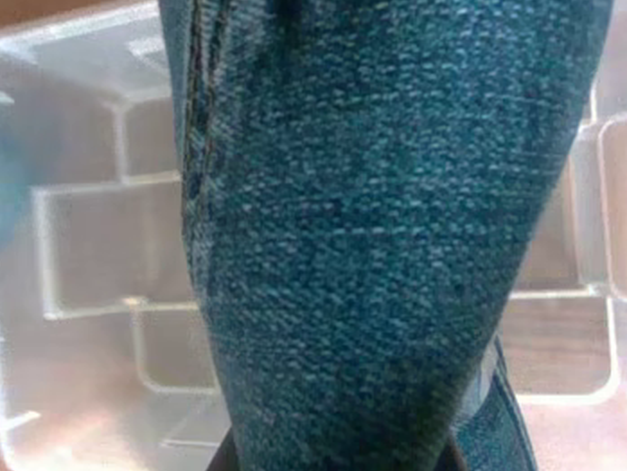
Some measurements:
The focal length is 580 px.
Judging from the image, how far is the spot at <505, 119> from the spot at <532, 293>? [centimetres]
As the crow flies, the spot at <505, 119> to the spot at <532, 293> is 35.3 cm.

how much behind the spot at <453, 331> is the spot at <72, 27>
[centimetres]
The depth gap between the spot at <453, 331> and the farther spot at <72, 27> is 27.3 cm.

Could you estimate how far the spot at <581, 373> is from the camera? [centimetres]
From where the picture was taken, the spot at <581, 373> is about 38.0 cm away.

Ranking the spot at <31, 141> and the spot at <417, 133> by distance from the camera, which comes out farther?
Of the spot at <31, 141> and the spot at <417, 133>, the more distant from the viewpoint is the spot at <31, 141>.

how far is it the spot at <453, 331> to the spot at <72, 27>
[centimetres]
The straight-line distance between the spot at <453, 331> and the spot at <72, 27> is 34.0 cm.

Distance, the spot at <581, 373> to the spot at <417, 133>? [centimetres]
The straight-line distance between the spot at <581, 373> and the spot at <417, 133> is 37.4 cm.

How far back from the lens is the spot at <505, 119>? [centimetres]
Measured from the camera, the spot at <505, 119> is 5.9 cm away.

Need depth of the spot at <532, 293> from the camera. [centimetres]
The distance from the camera to the spot at <532, 293> is 38.5 cm.

